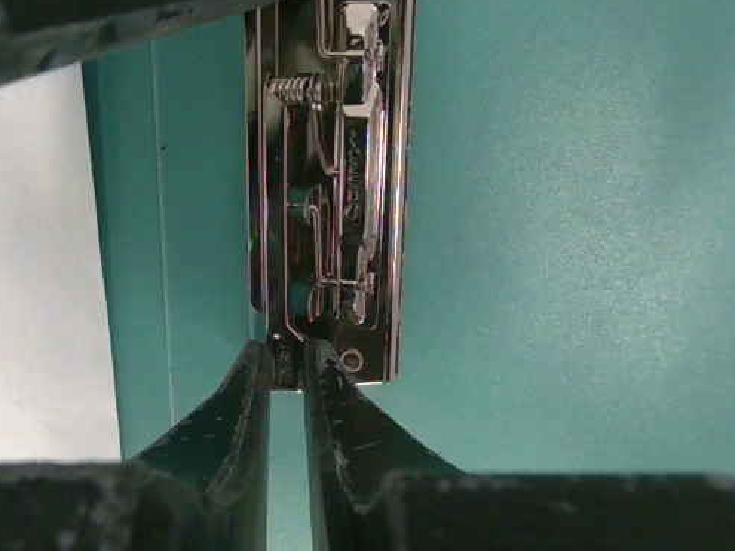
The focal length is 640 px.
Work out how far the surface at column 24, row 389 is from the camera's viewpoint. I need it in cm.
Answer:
15.5
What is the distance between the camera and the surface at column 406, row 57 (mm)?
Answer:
130
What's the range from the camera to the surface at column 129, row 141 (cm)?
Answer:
13.9
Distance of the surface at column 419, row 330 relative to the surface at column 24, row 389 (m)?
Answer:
0.102
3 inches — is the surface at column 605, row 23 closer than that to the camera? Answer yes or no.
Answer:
No.
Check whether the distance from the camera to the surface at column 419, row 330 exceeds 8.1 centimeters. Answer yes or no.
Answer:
Yes.
